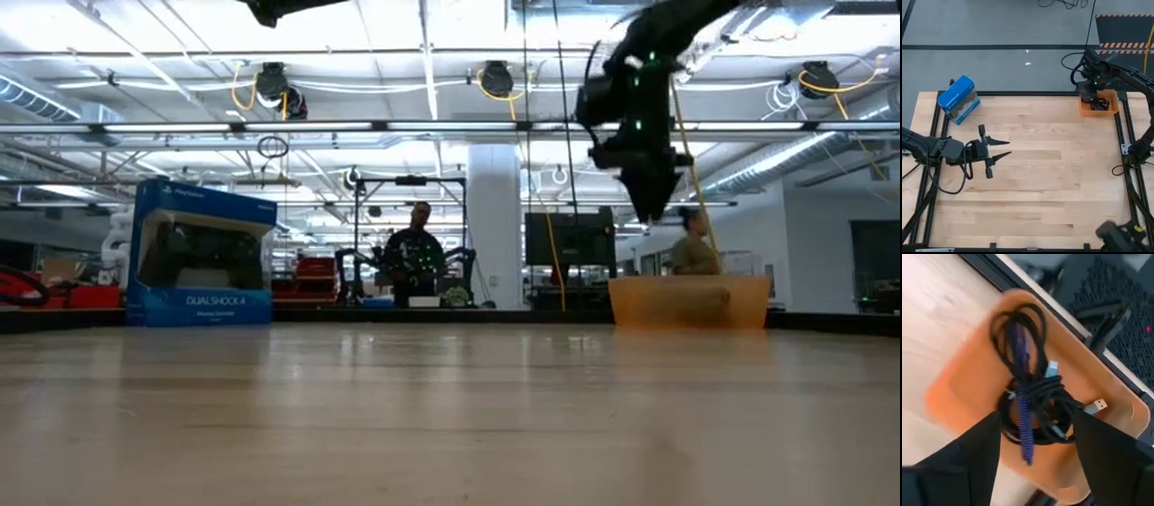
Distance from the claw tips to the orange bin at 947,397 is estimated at 15.1cm.
